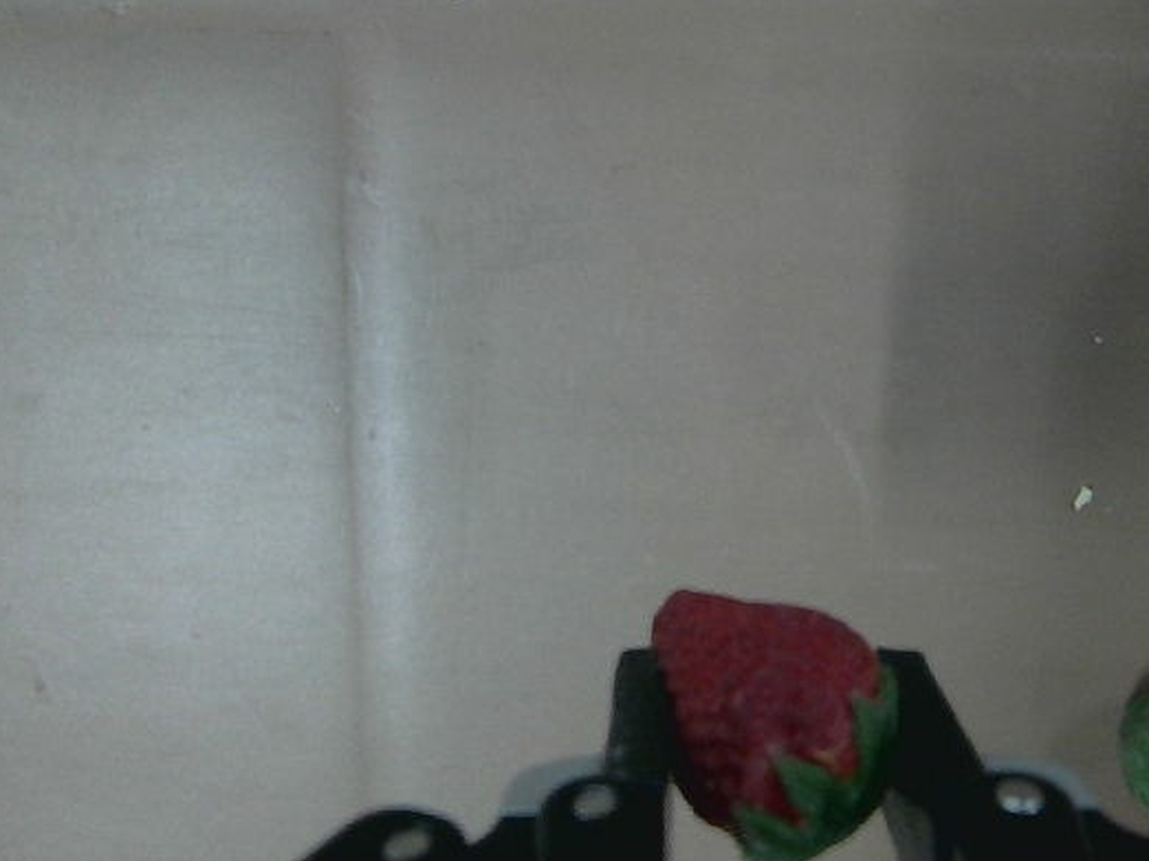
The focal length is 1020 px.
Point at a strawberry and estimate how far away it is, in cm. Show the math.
Location: (784, 699)
Edges: (673, 718), (887, 749)
Size in the image = sqrt((887 - 673)**2 + (749 - 718)**2) = 216 px
Real size ~ 2.8 cm
Distance = focal length * real size / size in the image = 1020 * 2.8 / 216 = 13.2 cm
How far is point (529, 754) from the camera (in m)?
0.253
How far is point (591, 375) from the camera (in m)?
0.234
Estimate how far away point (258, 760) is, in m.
0.253
